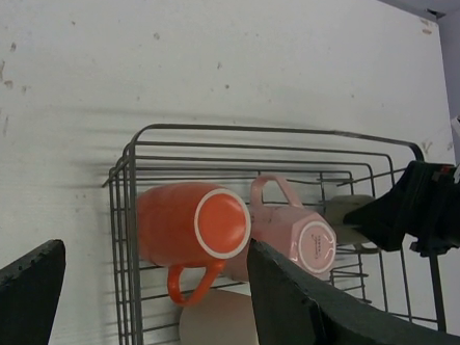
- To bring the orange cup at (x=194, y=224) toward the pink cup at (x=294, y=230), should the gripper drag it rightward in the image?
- yes
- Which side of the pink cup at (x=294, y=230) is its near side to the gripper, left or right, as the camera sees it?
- left
